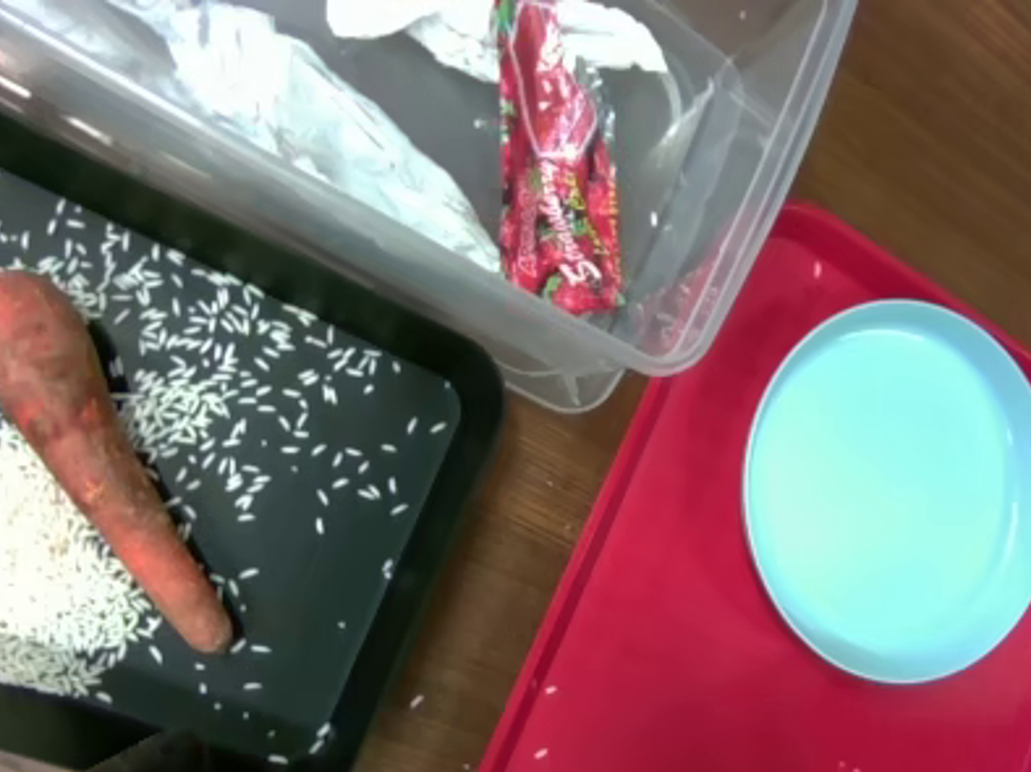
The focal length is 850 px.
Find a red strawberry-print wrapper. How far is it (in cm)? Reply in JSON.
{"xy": [558, 239], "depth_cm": 35.7}
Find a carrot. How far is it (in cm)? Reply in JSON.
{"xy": [22, 338], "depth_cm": 27.1}
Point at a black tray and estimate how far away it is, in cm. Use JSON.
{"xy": [331, 616], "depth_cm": 33.5}
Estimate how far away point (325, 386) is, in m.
0.336
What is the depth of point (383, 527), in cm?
34.3
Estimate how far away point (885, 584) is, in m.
0.426
